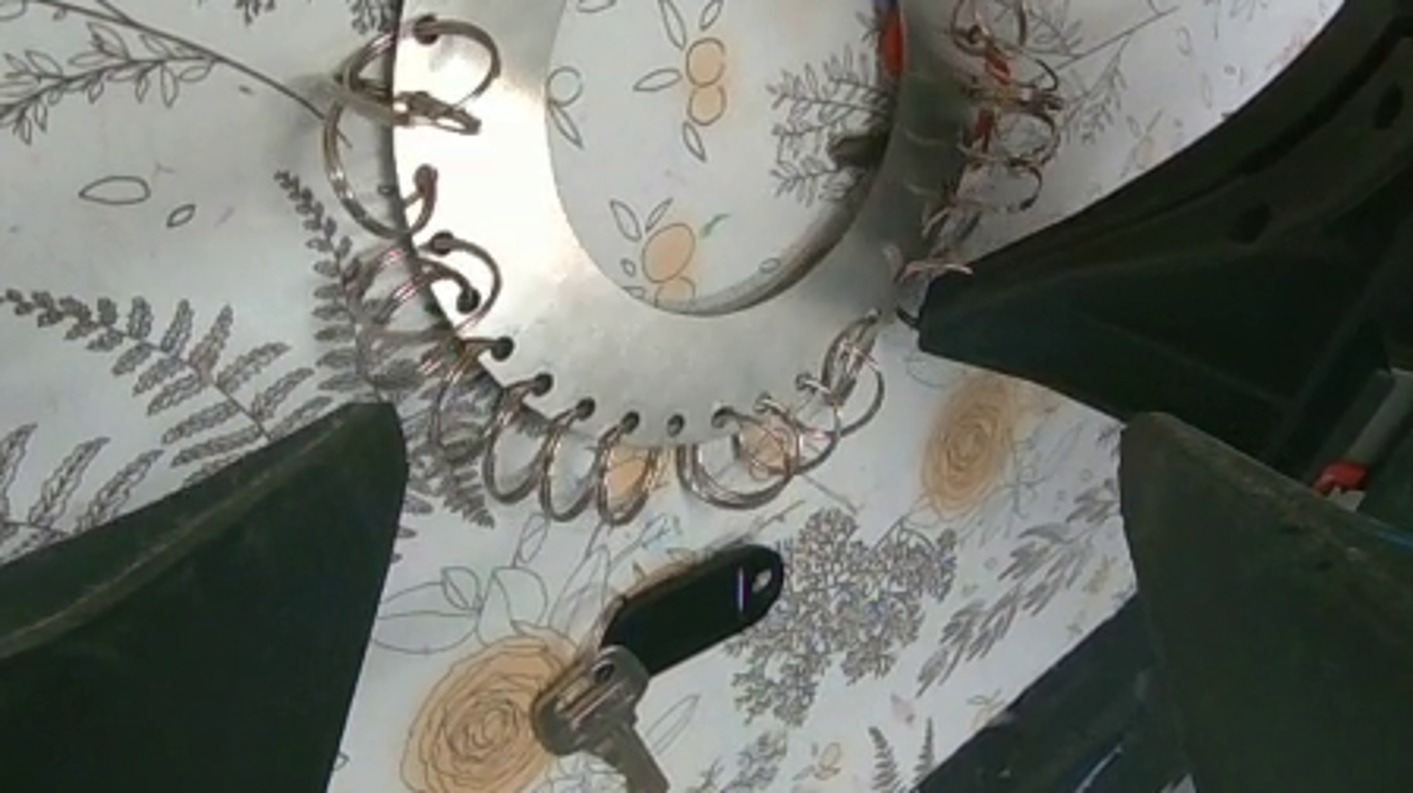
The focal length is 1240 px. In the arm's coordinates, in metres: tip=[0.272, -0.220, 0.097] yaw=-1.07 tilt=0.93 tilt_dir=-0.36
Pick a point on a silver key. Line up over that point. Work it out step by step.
Silver key: at (586, 712)
Going straight down, the gripper lands at: (423, 285)
Gap right in the picture ≈ 0.029 m
Gap up in the picture ≈ -0.101 m
Picture right, in the arm's axes = (cos(yaw), sin(yaw)) = (cos(-1.07), sin(-1.07)) = (0.480, -0.877)
Picture up, in the arm's axes = (-sin(yaw), cos(yaw)) = (0.877, 0.480)
Move = gap right * picture right + gap up * picture up = 0.029 * (0.480, -0.877) + (-0.101) * (0.877, 0.480) = (-0.075, -0.074) m
Target = tip + move = (0.272, -0.220) + (-0.075, -0.074) = (0.197, -0.294) m
Length of the move = sqrt((-0.075)^2 + (-0.074)^2) = 0.105 m
Lined up already (within 0.02 m)? 0.105 >= 0.02, so no
